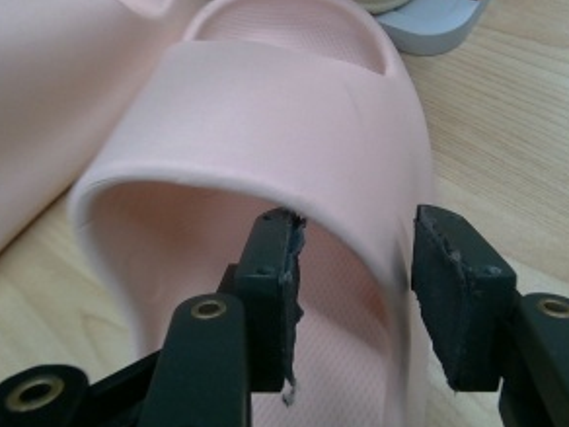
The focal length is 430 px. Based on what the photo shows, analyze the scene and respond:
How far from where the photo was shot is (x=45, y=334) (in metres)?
0.176

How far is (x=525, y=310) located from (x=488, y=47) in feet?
0.550

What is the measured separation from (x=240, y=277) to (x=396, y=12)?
6.81 inches

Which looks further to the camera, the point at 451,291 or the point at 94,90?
the point at 94,90

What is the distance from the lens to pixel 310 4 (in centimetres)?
17.9

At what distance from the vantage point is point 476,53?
19.2 cm

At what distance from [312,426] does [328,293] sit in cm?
4.6

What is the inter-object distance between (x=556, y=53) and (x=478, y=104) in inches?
1.82

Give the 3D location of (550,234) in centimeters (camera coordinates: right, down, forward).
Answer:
(10.0, 0.8, 15.0)

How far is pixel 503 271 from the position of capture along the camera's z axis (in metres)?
0.069

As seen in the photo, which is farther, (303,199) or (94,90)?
(94,90)

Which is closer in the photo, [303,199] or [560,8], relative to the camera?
[303,199]

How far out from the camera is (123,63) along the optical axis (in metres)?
0.191

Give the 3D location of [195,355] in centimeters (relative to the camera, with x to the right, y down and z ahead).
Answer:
(-1.2, 2.0, 6.1)

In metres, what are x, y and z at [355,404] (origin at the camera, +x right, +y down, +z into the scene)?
(0.020, 0.055, 0.119)

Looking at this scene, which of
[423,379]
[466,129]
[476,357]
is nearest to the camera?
[476,357]

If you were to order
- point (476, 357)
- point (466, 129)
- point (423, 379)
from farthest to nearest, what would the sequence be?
point (466, 129) → point (423, 379) → point (476, 357)

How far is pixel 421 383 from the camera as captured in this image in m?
0.121

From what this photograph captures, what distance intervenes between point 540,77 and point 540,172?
0.050 metres

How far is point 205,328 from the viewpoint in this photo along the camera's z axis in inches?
2.63

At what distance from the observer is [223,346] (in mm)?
63

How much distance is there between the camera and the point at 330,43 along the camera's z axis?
0.580ft

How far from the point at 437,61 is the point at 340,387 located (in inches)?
5.99
